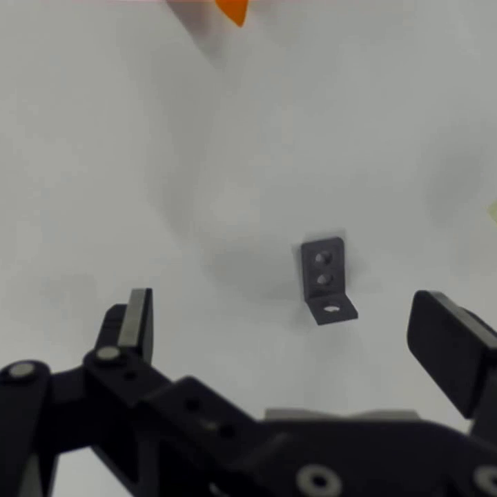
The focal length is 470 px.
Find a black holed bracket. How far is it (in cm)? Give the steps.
Position in the image: (333, 309)
Edges: (318, 241), (334, 321)
Size in pixels = √((334 - 318)² + (321 - 241)²) = 82 px
Real size ≈ 3.1 cm
Distance = focal length × real size / size in pixels = 470 × 3.1 / 82 = 17.8 cm
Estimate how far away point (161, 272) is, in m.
0.18
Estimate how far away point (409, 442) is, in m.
0.08
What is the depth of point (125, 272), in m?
0.18
